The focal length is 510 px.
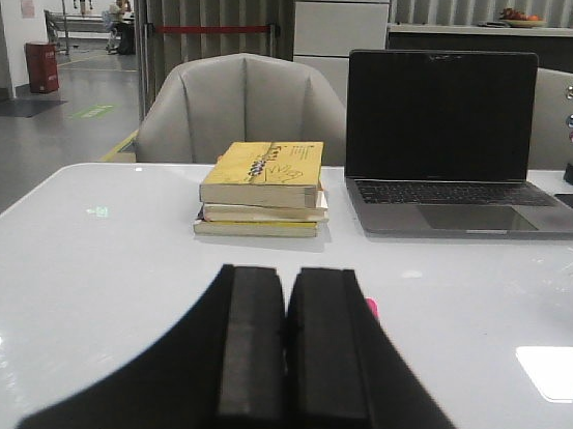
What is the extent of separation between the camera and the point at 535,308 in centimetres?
49.5

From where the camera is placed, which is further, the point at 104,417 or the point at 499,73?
the point at 499,73

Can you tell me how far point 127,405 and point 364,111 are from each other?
771mm

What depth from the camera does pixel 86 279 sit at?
0.527 metres

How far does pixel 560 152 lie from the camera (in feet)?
3.497

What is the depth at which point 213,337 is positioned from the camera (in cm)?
9.0

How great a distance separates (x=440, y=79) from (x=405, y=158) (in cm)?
13.4

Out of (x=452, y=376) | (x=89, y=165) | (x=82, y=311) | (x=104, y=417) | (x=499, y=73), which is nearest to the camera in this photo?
(x=104, y=417)

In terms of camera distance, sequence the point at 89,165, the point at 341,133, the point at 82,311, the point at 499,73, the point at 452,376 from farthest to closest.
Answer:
the point at 341,133, the point at 89,165, the point at 499,73, the point at 82,311, the point at 452,376

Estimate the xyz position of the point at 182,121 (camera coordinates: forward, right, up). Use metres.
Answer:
(1.107, -0.227, 0.203)

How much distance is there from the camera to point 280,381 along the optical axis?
0.269ft

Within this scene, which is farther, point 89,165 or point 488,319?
point 89,165

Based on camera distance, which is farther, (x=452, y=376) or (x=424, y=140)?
(x=424, y=140)

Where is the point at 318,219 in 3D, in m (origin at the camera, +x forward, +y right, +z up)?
(0.635, 0.040, -0.006)

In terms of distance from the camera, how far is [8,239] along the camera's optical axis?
0.608 metres

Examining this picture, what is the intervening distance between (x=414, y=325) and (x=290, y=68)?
845 mm

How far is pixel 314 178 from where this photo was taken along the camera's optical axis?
630mm

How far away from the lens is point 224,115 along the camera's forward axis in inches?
45.29

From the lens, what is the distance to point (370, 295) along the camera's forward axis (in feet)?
1.672

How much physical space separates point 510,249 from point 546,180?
0.328 meters

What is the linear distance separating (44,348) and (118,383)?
39.9cm

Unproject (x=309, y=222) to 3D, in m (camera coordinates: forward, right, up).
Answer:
(0.632, 0.028, -0.010)

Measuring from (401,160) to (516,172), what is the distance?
0.624 ft
